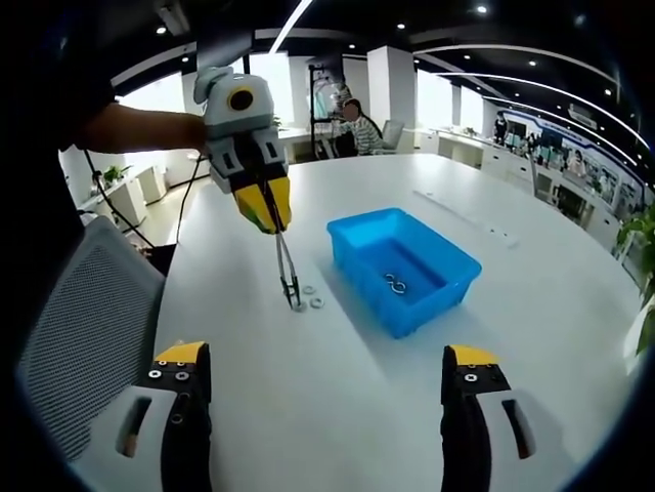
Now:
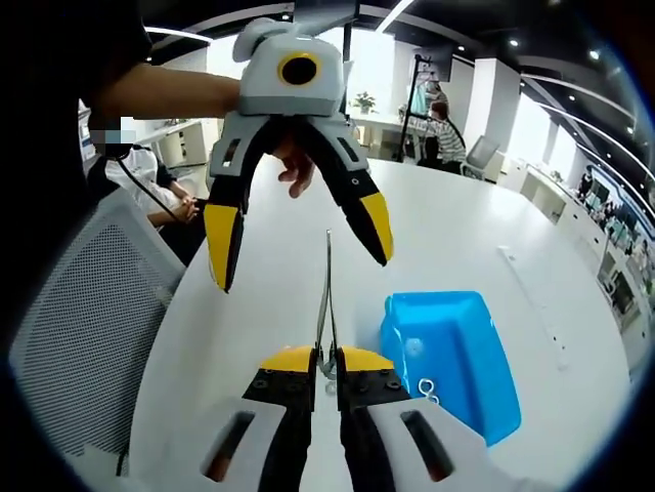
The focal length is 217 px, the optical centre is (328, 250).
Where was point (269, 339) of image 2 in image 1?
[254, 291]
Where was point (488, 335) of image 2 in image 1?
[419, 229]
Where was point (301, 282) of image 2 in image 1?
[264, 251]
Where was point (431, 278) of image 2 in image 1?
hidden
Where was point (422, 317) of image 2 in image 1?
[363, 238]
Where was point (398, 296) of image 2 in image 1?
[334, 223]
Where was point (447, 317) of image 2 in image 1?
[385, 235]
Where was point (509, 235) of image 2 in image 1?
[423, 181]
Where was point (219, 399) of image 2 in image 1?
[229, 349]
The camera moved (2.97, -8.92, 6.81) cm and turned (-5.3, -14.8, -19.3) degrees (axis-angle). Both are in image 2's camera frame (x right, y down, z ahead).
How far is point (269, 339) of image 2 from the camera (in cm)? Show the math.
In image 1: (254, 291)
Lens distortion: too large to triangulate
Depth by eye ≈ 20.8 cm
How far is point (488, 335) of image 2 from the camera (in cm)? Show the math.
In image 1: (419, 229)
Lens distortion: too large to triangulate
Depth by eye ≈ 17.1 cm
